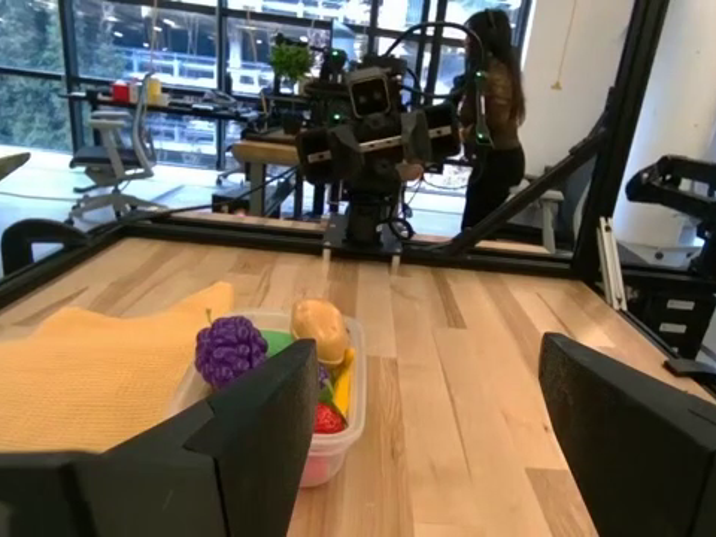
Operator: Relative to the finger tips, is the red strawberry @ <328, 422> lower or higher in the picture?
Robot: lower
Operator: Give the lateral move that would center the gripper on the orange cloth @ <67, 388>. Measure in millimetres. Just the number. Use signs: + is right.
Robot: -233
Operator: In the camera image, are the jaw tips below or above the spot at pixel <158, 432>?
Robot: above
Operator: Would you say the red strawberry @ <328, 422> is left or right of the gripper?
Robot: left
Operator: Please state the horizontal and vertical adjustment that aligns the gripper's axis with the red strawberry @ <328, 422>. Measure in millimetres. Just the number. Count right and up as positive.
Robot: -44, -134
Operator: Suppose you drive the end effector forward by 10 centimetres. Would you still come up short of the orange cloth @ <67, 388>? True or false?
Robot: true
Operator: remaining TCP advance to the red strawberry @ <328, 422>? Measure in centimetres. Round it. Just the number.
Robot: 15
